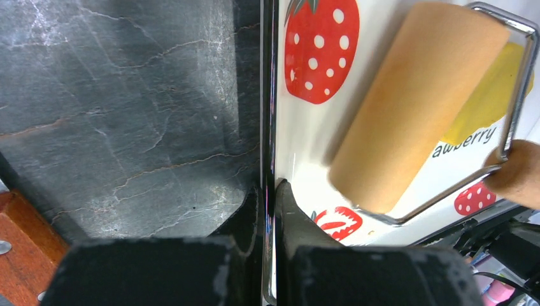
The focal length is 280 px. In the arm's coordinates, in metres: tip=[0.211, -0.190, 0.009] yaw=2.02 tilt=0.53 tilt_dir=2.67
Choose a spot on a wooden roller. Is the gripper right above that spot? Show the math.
Wooden roller: at (451, 39)
Where the gripper would land: (268, 184)
Offset right in the image ≈ 0.073 m
Offset up in the image ≈ 0.075 m
Image right, in the arm's axes = (cos(yaw), sin(yaw)) = (cos(2.02), sin(2.02)) = (-0.434, 0.901)
Image up, in the arm's axes = (-sin(yaw), cos(yaw)) = (-0.901, -0.434)
Move = offset right × image right + offset up × image up = 0.073 × (-0.434, 0.901) + 0.075 × (-0.901, -0.434) = (-0.099, 0.033) m
Goal = tip + move = (0.211, -0.190) + (-0.099, 0.033) = (0.112, -0.157) m
Distance to move = √((-0.099)² + 0.033²) = 0.104 m
Lined up (within 0.02 m)? 0.104 ≥ 0.02, so no
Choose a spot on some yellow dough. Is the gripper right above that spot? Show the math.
Yellow dough: at (483, 111)
Where the gripper would land: (268, 184)
Offset right in the image ≈ 0.174 m
Offset up in the image ≈ 0.014 m
Image right, in the arm's axes = (cos(yaw), sin(yaw)) = (cos(2.02), sin(2.02)) = (-0.434, 0.901)
Image up, in the arm's axes = (-sin(yaw), cos(yaw)) = (-0.901, -0.434)
Move = offset right × image right + offset up × image up = 0.174 × (-0.434, 0.901) + 0.014 × (-0.901, -0.434) = (-0.088, 0.151) m
Goal = tip + move = (0.211, -0.190) + (-0.088, 0.151) = (0.123, -0.039) m
Distance to move = √((-0.088)² + 0.151²) = 0.175 m
Lined up (within 0.02 m)? 0.175 ≥ 0.02, so no
